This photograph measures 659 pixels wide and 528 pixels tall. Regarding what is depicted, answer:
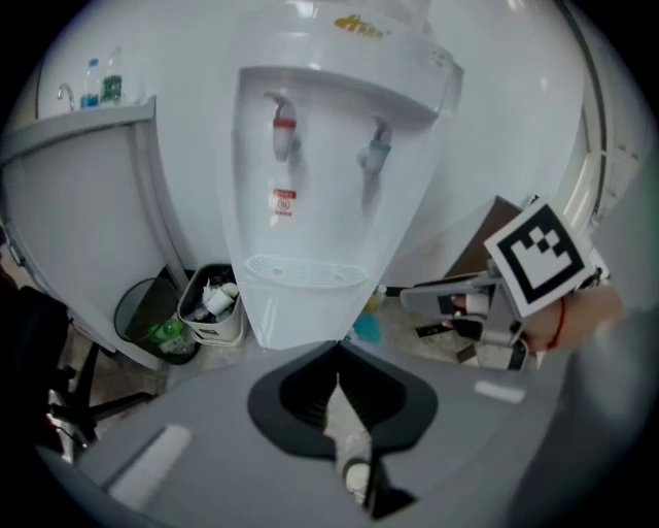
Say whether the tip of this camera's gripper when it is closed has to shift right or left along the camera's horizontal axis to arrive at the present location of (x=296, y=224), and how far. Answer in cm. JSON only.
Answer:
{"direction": "left", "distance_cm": 6.5}

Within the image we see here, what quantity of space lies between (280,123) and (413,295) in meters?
0.235

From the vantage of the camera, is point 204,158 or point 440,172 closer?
point 204,158

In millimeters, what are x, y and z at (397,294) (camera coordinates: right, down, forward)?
(389, 173, 853)

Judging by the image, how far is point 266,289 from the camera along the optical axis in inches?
12.06

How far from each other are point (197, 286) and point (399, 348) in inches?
34.29

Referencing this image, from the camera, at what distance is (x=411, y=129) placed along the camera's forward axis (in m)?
0.147

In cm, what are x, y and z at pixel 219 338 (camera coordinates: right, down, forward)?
(-36.5, 24.5, 42.0)

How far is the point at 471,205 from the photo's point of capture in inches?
19.61

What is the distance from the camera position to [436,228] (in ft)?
1.861

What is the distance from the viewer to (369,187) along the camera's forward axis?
216 millimetres

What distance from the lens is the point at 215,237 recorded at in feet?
1.626

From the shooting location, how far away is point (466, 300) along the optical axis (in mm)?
114

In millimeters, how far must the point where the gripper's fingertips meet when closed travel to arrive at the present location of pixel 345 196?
195

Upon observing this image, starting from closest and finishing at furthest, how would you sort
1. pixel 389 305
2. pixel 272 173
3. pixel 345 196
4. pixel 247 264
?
pixel 272 173, pixel 345 196, pixel 247 264, pixel 389 305

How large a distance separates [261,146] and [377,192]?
0.177 m

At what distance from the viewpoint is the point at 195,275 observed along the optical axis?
1.501ft

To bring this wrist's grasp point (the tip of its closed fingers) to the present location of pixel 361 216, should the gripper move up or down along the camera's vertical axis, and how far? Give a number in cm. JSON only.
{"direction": "up", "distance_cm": 13.3}

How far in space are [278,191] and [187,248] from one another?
0.591 metres

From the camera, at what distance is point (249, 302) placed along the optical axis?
1.100 feet

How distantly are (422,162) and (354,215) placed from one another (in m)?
0.127

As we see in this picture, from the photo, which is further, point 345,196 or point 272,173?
point 345,196

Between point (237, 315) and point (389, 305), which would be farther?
point (389, 305)

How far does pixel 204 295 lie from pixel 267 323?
0.273 metres

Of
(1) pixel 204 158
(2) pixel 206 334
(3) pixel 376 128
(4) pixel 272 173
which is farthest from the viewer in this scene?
(2) pixel 206 334

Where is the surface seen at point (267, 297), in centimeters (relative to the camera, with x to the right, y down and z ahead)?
(-14.1, 7.3, 32.6)

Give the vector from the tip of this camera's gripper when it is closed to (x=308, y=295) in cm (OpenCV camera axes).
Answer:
(-5.8, 1.6, 23.0)
